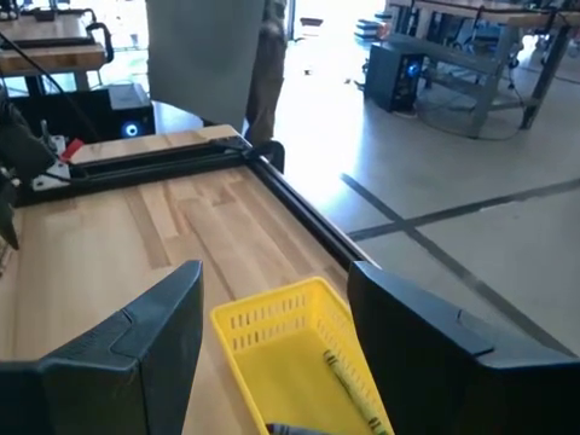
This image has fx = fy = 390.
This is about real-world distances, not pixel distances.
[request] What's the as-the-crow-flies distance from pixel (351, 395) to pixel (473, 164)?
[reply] about 2.65 m
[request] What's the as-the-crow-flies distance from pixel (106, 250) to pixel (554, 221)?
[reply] about 2.31 m
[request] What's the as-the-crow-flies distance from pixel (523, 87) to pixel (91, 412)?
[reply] about 4.06 m
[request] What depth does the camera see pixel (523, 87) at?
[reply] about 3.44 m
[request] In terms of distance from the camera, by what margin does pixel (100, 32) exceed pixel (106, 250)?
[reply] about 1.21 m
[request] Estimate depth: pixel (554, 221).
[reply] about 2.16 m
